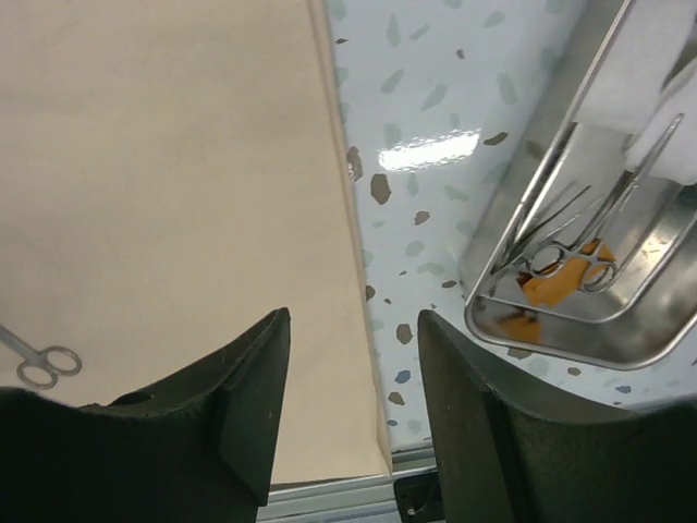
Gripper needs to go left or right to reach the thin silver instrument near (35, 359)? The answer is left.
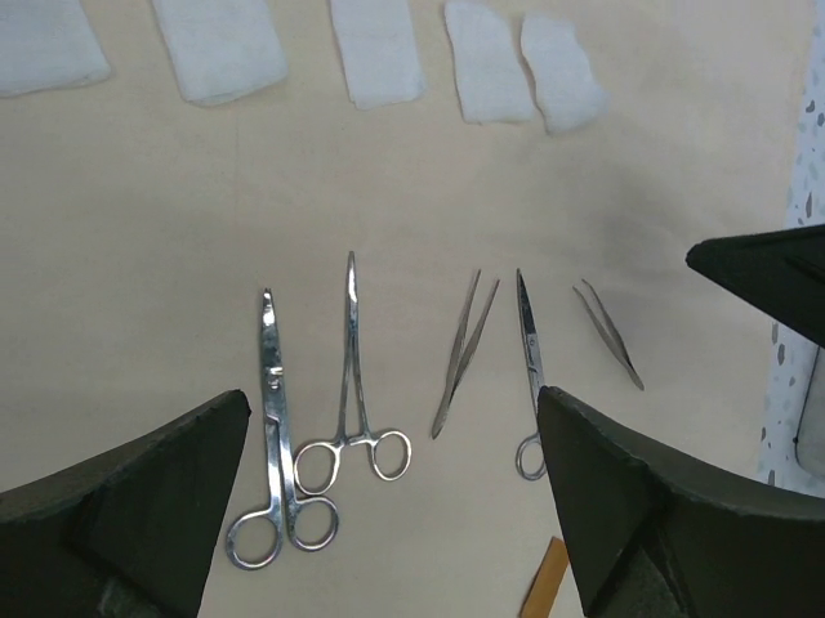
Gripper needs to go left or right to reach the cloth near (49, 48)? The answer is left.
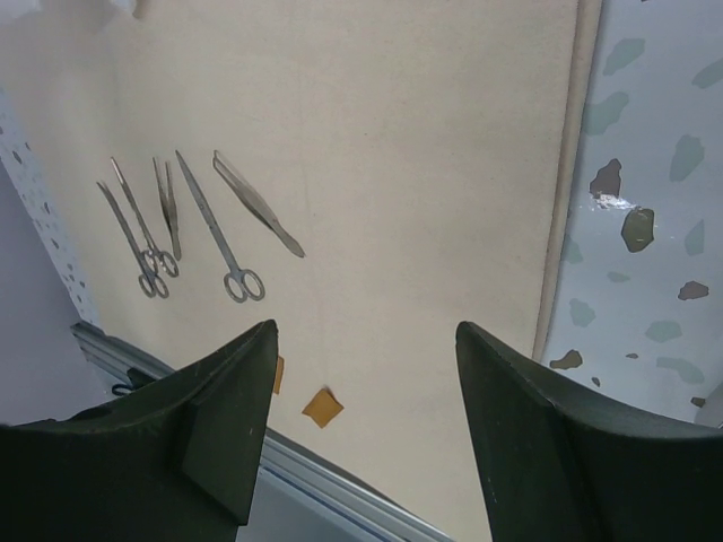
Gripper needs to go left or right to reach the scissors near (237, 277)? The answer is left.
